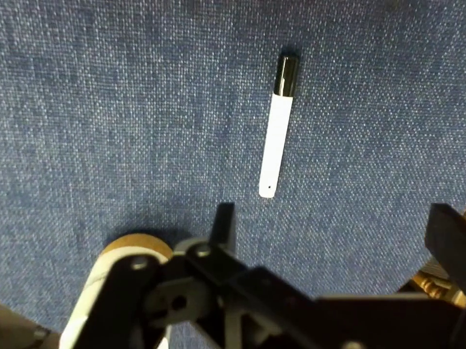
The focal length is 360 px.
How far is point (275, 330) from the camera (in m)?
0.08
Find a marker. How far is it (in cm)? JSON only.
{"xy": [289, 59], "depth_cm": 30.0}
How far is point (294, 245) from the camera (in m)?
0.41
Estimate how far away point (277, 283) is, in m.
0.09
